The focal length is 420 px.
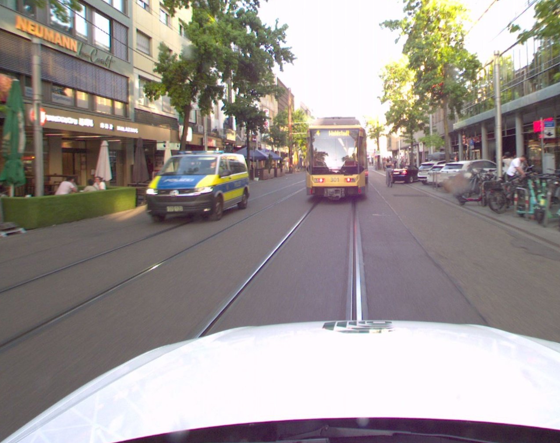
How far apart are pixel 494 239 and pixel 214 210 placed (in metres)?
7.32

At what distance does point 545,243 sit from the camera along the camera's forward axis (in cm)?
765

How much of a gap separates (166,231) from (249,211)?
169 inches

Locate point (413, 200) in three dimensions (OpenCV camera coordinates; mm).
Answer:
(5524, -850, 16770)

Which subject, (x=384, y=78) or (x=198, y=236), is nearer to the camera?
(x=198, y=236)

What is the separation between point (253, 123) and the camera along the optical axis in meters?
41.9

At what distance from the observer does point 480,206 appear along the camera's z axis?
14350mm

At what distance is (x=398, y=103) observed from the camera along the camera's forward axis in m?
35.8

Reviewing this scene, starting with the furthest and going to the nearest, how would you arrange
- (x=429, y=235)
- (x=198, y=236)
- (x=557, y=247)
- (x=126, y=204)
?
(x=126, y=204), (x=198, y=236), (x=429, y=235), (x=557, y=247)

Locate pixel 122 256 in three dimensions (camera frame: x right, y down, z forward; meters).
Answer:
(-2.68, 0.53, 8.23)

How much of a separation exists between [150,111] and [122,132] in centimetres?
887

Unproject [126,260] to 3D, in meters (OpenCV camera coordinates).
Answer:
(-2.47, 0.58, 7.79)

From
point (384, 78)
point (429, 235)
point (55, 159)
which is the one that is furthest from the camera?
point (384, 78)

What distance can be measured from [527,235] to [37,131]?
1562 centimetres

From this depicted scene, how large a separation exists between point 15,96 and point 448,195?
16.5 m

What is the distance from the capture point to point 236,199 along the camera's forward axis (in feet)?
46.8

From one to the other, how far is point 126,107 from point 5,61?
30.5 ft

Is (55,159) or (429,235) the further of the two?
(55,159)

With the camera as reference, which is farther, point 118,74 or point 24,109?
point 118,74

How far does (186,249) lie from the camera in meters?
8.56

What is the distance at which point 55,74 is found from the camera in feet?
69.4

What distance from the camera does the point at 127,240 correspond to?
9937mm

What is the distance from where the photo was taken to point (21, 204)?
489 inches
